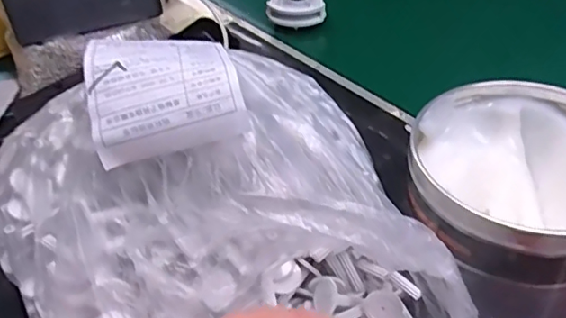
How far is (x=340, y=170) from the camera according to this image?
278 millimetres

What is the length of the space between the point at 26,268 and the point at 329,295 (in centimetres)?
16.2

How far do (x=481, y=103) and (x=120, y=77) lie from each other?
0.220 m

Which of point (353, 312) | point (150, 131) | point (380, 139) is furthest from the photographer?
point (380, 139)

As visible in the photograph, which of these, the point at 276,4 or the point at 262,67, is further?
the point at 276,4

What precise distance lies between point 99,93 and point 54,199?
0.067 meters

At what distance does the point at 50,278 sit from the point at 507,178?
261 mm

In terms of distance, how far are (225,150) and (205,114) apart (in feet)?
0.064

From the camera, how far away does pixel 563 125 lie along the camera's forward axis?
1.091ft

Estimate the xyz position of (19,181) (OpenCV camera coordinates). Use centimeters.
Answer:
(-14.8, 1.2, 32.3)

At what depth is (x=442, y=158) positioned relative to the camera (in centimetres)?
33.5

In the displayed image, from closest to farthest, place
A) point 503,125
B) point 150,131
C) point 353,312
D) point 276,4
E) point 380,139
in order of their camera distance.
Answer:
point 150,131 → point 353,312 → point 503,125 → point 380,139 → point 276,4

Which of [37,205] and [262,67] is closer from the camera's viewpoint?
[37,205]

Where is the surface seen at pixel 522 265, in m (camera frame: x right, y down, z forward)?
(0.135, 0.060, 0.305)

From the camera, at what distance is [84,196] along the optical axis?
279 mm

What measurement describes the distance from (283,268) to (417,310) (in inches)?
3.29

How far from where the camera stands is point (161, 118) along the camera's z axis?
26.9cm

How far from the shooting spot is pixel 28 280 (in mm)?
304

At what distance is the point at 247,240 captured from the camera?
292 mm

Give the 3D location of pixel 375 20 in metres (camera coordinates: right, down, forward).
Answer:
(0.176, -0.263, 1.038)

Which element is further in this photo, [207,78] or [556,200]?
[556,200]

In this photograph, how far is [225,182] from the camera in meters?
0.270

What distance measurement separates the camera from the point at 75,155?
0.959 feet
